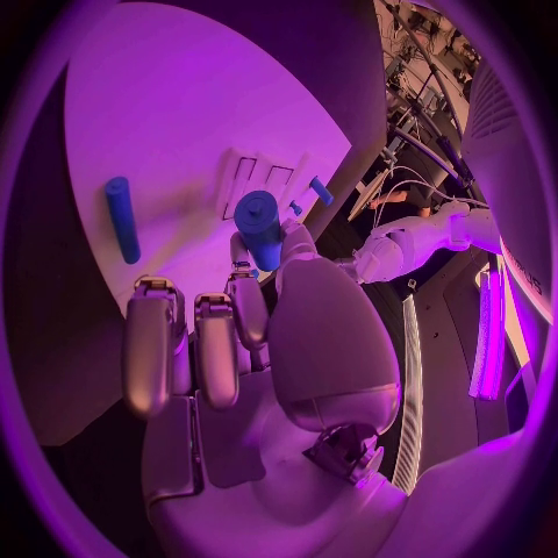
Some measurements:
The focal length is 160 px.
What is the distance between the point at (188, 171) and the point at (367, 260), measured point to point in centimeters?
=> 35.1 centimetres.
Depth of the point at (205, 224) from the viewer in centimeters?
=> 14.7 centimetres.
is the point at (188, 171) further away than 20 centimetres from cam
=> No.
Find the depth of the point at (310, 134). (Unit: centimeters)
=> 15.9 centimetres.
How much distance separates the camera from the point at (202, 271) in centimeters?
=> 20.2 centimetres.
